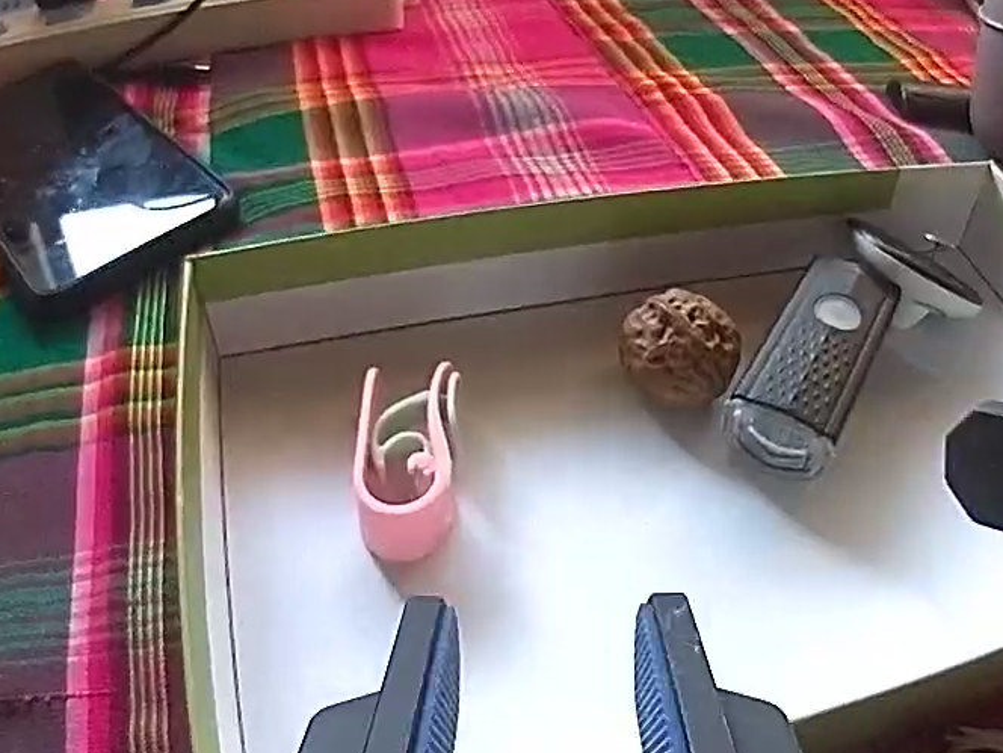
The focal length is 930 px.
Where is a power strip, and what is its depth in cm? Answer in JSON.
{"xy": [153, 11], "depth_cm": 35.6}
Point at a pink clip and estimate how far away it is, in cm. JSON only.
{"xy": [405, 472], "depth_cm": 20.8}
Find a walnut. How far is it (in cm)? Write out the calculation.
Position in the image: (677, 339)
Opposite edges: (618, 349), (742, 349)
Size in the image = 742 - 618 = 124 px
True size ≈ 3.1 cm
Depth = focal length · true size / size in the image = 930 · 3.1 / 124 = 23.2 cm
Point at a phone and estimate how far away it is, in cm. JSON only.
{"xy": [85, 185], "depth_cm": 28.7}
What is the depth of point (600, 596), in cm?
19.9
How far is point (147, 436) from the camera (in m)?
0.225
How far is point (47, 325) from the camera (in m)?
0.253
